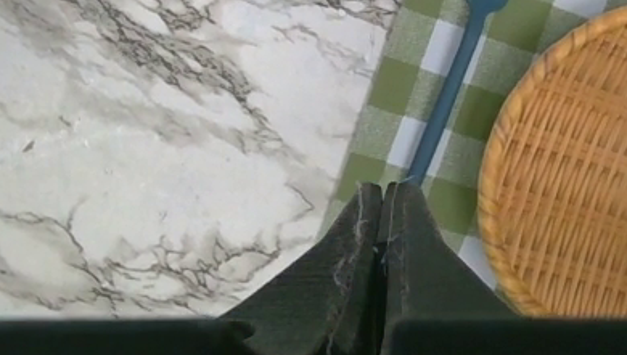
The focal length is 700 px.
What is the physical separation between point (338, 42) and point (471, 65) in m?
0.06

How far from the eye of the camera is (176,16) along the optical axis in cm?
31.2

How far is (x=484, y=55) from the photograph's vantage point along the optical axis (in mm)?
316

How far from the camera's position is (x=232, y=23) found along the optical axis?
313 mm

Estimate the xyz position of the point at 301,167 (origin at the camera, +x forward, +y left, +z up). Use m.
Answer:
(0.334, 0.004, 0.005)

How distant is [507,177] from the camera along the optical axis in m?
0.32

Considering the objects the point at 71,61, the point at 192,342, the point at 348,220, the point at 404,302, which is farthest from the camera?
the point at 71,61

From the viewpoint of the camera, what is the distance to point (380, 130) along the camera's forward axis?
326mm

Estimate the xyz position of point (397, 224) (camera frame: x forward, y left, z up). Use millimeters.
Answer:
(115, -14, -8)

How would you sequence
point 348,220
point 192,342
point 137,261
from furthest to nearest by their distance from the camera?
point 137,261
point 348,220
point 192,342

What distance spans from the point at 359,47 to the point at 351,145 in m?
0.05

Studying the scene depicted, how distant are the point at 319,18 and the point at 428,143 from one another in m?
0.08

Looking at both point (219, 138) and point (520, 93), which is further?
point (219, 138)

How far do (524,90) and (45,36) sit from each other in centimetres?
20.9

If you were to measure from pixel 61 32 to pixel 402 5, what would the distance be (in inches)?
5.83

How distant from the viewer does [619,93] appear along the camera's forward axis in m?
0.31

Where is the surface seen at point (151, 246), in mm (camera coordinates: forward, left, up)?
(345, 73, -31)

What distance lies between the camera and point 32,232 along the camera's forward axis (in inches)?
13.48

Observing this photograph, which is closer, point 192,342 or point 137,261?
point 192,342

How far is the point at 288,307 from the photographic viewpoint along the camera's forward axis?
0.08 m

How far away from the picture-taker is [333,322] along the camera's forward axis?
79 millimetres

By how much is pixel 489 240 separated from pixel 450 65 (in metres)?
0.08

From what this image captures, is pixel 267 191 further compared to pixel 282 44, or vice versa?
pixel 267 191
